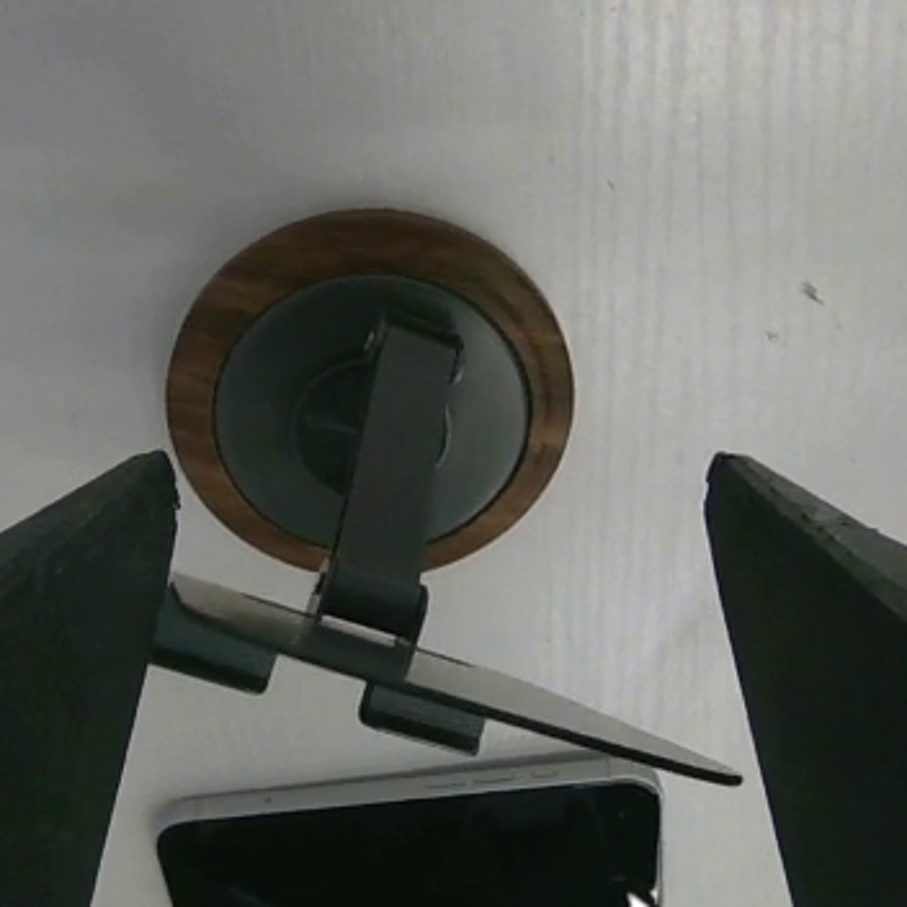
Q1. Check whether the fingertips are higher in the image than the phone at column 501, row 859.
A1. Yes

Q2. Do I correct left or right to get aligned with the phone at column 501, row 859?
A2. Right

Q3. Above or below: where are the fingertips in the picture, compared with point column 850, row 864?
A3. Above

